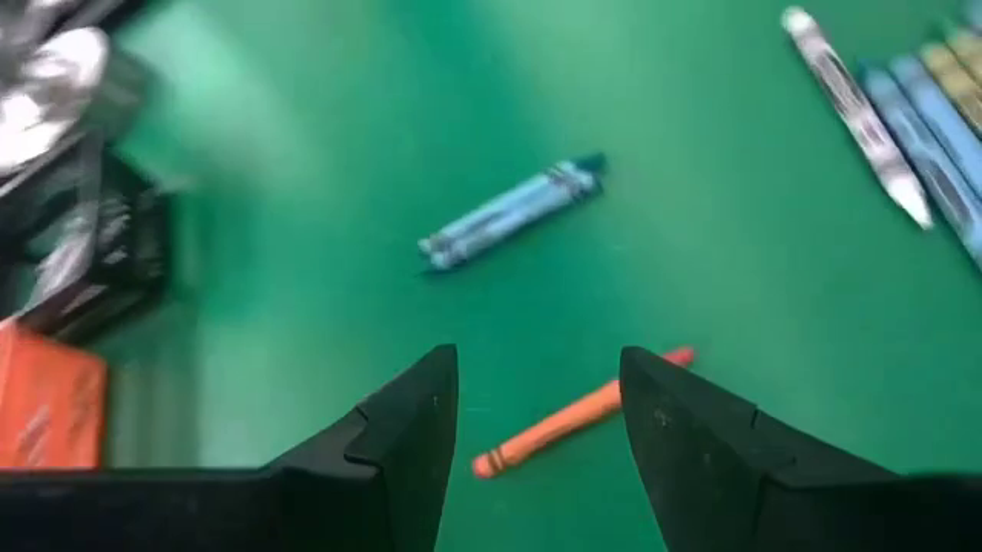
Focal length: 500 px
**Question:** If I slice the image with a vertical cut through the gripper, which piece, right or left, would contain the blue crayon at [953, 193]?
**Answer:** right

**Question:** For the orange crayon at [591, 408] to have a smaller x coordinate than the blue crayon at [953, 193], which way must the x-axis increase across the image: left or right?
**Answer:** right

